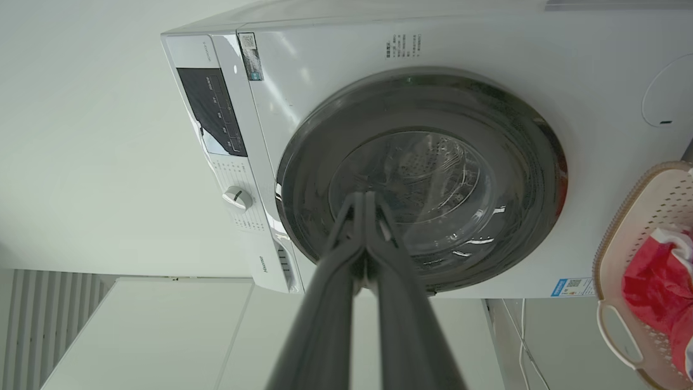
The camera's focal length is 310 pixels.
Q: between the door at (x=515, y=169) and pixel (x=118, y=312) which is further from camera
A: Pixel (x=118, y=312)
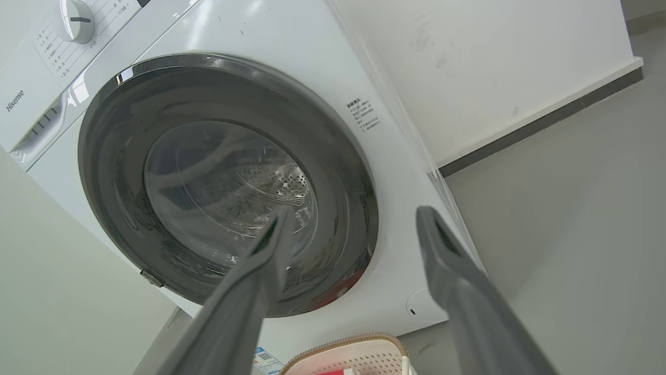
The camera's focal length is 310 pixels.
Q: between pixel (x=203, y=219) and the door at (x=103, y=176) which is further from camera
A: Pixel (x=203, y=219)
